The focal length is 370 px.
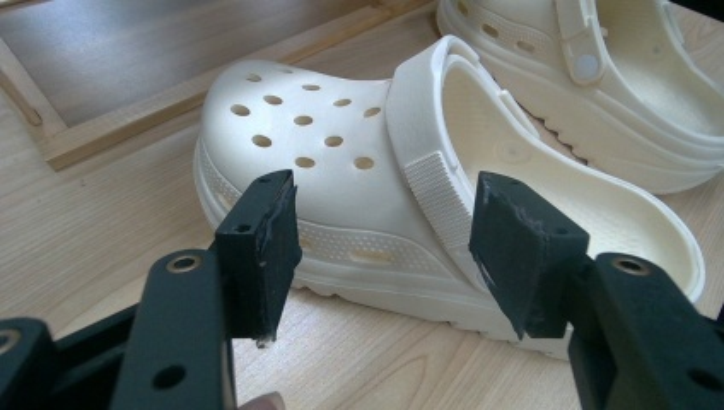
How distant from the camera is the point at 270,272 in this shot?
0.083m

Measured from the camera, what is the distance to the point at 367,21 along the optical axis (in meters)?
0.347

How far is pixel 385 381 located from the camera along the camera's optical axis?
17.3cm

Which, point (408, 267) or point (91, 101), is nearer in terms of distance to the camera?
point (408, 267)

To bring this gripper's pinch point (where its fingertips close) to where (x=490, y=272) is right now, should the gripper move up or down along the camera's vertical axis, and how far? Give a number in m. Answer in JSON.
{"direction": "down", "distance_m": 0.023}

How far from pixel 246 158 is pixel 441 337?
132mm

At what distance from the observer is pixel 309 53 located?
318 mm

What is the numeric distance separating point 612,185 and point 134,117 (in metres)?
0.298

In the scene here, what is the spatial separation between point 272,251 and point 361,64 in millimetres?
270

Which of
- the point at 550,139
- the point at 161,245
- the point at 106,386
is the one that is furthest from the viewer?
the point at 550,139

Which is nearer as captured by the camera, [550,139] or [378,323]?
[378,323]

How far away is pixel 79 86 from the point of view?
26.7 cm

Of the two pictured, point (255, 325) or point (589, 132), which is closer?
point (255, 325)

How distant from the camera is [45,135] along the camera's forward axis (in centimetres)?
23.1

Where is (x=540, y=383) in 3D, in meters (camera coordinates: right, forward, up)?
(0.087, 0.179, -0.087)

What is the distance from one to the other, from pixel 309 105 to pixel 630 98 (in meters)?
0.202

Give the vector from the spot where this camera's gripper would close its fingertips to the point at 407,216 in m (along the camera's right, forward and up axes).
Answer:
(0.015, 0.054, -0.009)

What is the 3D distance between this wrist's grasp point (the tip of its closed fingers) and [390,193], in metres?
0.056

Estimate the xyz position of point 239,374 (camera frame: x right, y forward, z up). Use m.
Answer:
(-0.056, 0.169, -0.078)

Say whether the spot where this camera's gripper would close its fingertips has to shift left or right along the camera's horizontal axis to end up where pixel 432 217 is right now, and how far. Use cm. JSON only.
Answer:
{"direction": "right", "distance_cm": 2.4}

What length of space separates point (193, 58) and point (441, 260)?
0.259 meters

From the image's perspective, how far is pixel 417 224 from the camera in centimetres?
16.2

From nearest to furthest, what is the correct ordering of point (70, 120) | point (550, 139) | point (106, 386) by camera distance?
point (106, 386) < point (70, 120) < point (550, 139)

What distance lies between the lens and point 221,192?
186mm

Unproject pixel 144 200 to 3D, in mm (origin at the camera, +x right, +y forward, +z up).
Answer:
(-130, 219, 3)

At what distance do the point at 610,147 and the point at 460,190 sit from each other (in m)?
0.173

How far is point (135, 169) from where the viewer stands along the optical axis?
0.232 metres
